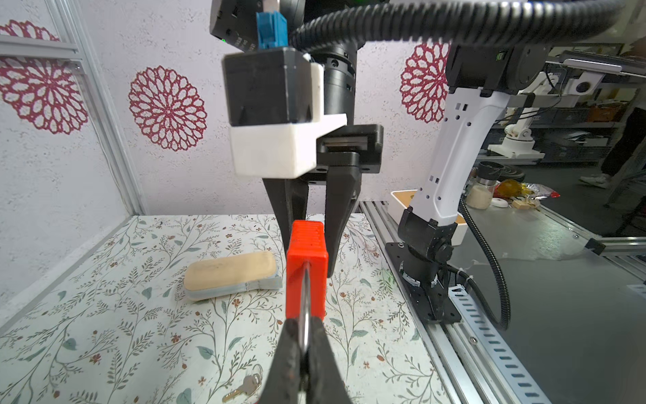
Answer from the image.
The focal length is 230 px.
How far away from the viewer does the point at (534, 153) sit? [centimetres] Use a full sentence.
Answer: Relative to the camera, the point at (534, 153) sits at a depth of 109.6 cm.
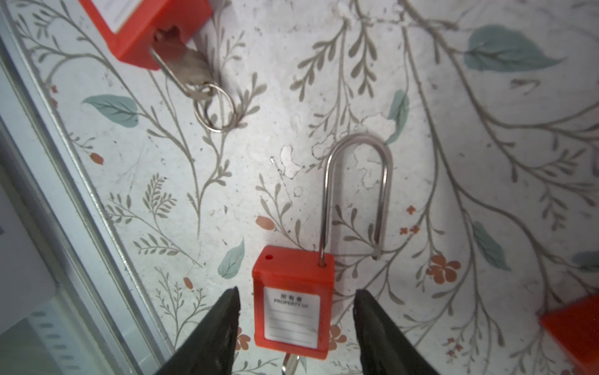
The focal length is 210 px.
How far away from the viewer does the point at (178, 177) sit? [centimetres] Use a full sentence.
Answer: Relative to the camera, the point at (178, 177) sits at a depth of 11.5 cm.
